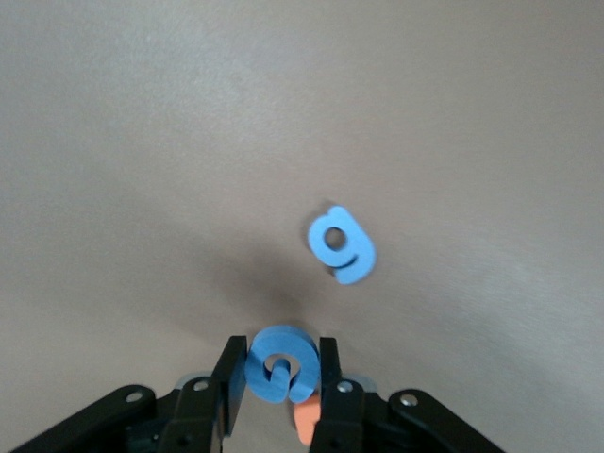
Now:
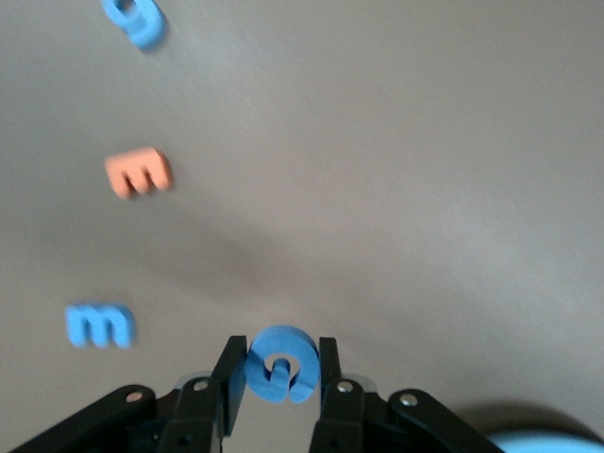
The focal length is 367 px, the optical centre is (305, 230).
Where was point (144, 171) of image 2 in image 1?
hidden
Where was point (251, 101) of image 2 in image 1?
[462, 340]
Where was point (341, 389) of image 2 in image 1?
on the gripper
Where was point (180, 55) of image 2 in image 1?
[386, 288]
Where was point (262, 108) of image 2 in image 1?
[474, 347]
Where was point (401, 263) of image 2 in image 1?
out of view
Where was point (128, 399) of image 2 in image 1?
on the gripper
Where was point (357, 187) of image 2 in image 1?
[574, 435]
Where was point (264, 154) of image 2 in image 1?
[471, 396]
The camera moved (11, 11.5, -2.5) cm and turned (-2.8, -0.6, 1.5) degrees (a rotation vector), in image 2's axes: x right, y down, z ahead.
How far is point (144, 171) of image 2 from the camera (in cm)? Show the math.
In image 1: hidden, so can't triangulate
Estimated depth ≈ 20.6 cm
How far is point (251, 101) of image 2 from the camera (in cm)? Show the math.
In image 1: (462, 340)
Lens distortion: small
Corrected for the turn = (462, 340) rotated by (2.8, 0.6, -1.5) degrees = (467, 317)
Shift in x = 467 − 251 = 216 px
Pixels from centre = 467 − 305 = 162 px
Depth = (focal length × move right − pixels from centre × move ahead) / shift = (367 × 11 − 162 × (-2.5)) / 216 = (4037 − (-405)) / 216 = 4442 / 216 = 20.6 cm
